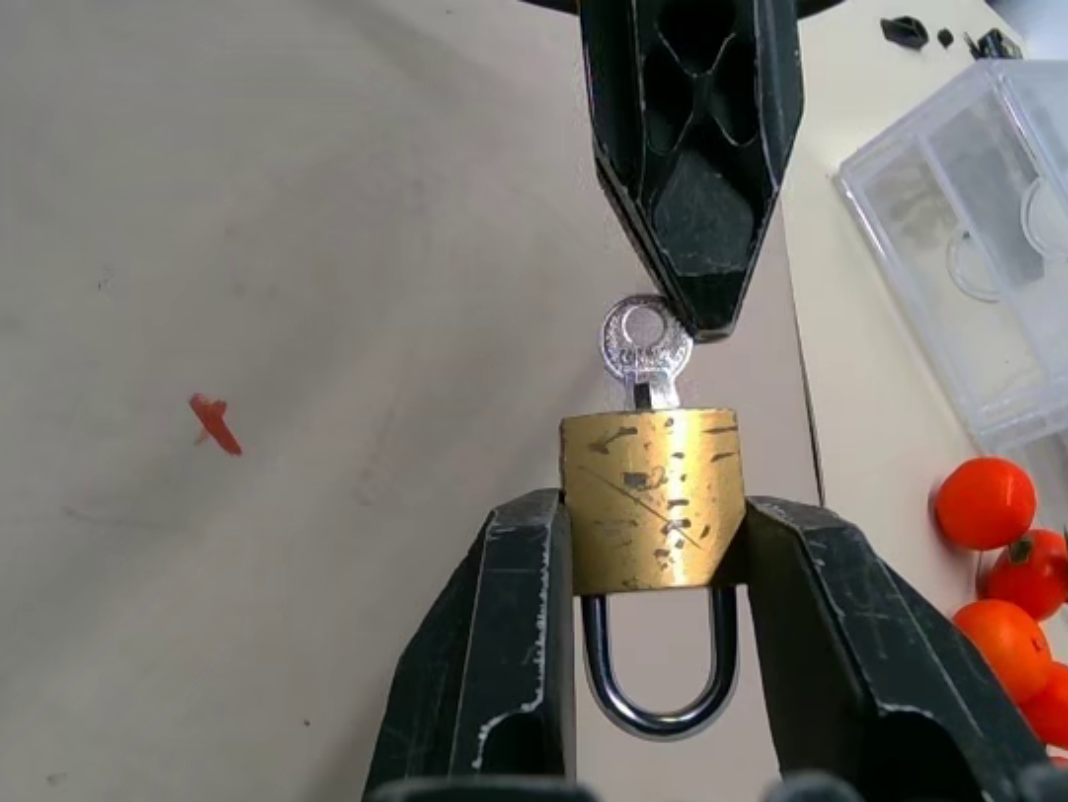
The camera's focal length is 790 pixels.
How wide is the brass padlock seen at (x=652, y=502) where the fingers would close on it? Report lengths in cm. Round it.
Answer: 2
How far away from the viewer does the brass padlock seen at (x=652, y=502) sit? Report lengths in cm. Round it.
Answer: 10
